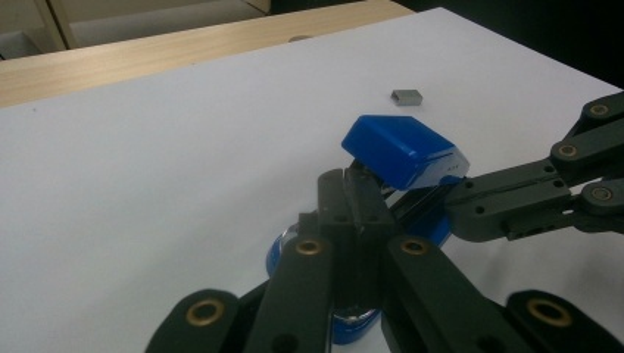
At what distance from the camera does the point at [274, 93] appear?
Around 25.3 centimetres

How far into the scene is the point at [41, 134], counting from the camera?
Around 18.6 centimetres

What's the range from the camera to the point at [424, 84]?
Around 30.3 centimetres

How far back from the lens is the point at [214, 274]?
Around 14.8 centimetres

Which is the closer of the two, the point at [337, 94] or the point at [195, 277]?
The point at [195, 277]

